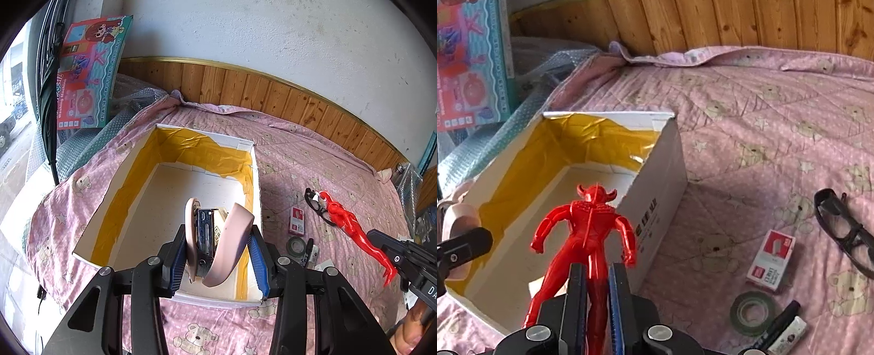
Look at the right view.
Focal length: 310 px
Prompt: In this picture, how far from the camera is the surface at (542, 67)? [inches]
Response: 28.5 in.

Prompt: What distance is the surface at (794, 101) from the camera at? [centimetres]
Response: 54.7 cm.

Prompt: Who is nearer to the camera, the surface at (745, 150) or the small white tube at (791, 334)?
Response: The small white tube at (791, 334).

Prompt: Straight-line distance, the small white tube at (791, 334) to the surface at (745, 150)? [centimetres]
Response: 29.2 cm.

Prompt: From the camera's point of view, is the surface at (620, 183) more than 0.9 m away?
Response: No.

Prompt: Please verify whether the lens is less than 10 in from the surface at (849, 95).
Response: No.

